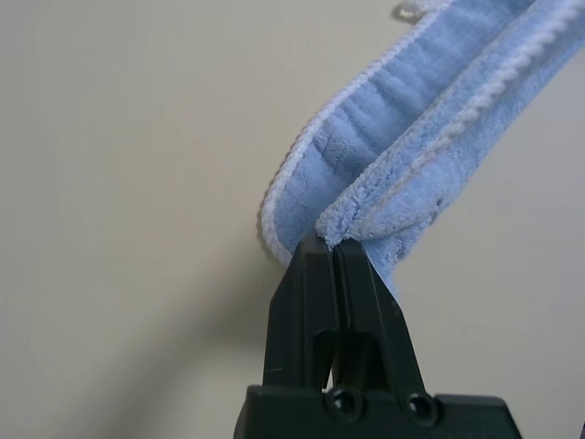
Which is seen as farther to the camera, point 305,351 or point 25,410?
point 25,410

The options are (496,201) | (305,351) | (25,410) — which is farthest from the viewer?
(496,201)

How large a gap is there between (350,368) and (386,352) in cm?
1.4

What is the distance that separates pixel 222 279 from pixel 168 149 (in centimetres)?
8.6

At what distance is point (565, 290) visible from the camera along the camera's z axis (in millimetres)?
247

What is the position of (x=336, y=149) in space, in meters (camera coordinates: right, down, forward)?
(0.027, -0.045, 0.222)

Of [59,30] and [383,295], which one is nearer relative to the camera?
[383,295]

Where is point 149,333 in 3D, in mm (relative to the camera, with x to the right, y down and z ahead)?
(-81, 63, 203)

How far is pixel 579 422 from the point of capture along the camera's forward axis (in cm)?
22.7

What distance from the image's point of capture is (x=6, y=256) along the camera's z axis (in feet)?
0.64

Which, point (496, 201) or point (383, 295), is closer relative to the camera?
point (383, 295)

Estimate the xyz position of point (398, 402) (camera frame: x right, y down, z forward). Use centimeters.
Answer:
(1.8, 3.1, 6.2)

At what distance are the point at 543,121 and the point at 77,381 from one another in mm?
355

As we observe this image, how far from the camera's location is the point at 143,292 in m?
0.21

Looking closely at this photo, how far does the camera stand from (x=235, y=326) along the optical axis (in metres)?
0.21

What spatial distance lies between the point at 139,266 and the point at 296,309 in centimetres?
15.1

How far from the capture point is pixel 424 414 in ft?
0.20

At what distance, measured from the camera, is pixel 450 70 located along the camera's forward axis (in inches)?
9.58

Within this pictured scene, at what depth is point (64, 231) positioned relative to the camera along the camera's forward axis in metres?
0.20

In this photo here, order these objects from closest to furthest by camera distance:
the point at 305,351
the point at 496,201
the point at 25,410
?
1. the point at 305,351
2. the point at 25,410
3. the point at 496,201

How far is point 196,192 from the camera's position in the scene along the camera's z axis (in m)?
0.22

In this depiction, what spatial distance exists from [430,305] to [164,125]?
0.20 m

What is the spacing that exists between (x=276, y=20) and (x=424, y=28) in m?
0.10
